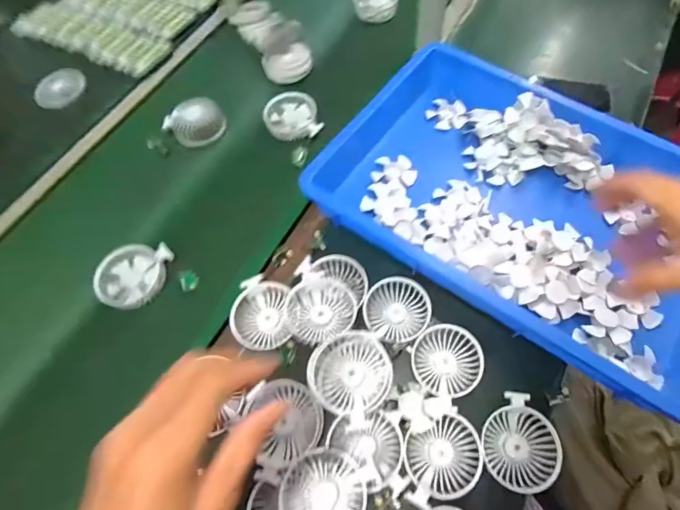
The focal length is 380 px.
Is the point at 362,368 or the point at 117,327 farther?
the point at 117,327

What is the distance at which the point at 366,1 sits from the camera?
78.8cm

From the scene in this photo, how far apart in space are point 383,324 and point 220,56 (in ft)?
2.047

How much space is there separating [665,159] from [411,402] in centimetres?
52.1

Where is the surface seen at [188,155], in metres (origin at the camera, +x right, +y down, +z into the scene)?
(-0.264, -0.175, 0.711)

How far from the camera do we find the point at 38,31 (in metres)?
0.792

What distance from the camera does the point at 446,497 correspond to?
0.404 m

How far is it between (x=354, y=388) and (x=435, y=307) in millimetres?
184

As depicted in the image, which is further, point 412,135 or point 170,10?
point 170,10

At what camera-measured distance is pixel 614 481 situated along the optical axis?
0.772 metres

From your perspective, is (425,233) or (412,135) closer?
(425,233)

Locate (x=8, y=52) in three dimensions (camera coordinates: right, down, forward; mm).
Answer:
(-597, -368, 769)

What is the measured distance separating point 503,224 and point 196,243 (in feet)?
1.707

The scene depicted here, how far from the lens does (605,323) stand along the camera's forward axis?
477 mm

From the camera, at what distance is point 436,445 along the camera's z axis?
43.9cm

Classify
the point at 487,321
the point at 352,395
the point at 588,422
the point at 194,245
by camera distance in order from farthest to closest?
1. the point at 588,422
2. the point at 194,245
3. the point at 487,321
4. the point at 352,395

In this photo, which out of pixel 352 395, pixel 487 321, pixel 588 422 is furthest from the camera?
pixel 588 422

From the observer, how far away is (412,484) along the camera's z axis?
16.20 inches

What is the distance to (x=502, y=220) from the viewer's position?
1.828 ft

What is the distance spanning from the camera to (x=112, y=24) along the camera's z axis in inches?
31.62

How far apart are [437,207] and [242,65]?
51.7 centimetres

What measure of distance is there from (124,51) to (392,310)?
697 millimetres

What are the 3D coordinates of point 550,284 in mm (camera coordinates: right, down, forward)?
(285, 40, 488)
